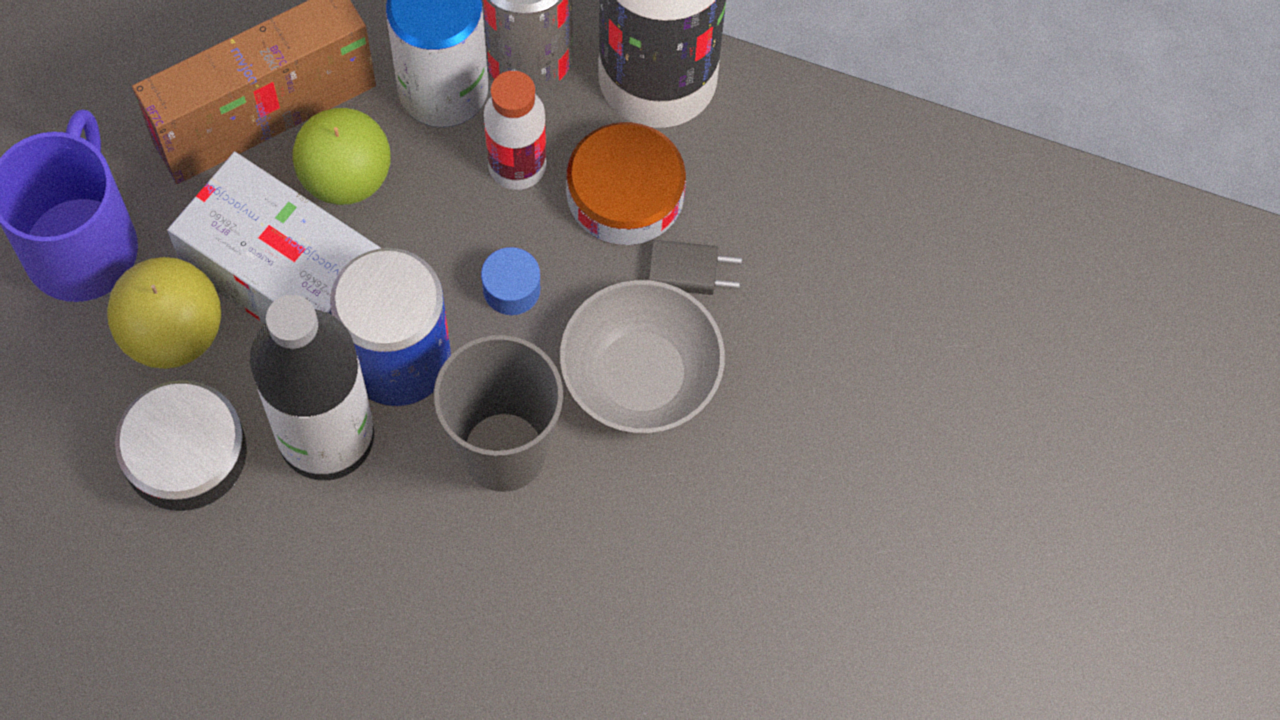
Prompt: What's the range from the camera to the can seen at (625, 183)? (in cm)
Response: about 164 centimetres

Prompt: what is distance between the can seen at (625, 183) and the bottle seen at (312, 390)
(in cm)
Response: about 31 centimetres

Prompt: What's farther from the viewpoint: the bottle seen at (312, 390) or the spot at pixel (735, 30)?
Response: the spot at pixel (735, 30)

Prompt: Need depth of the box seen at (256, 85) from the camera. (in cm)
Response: about 161 centimetres

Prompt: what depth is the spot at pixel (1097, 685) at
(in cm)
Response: about 154 centimetres

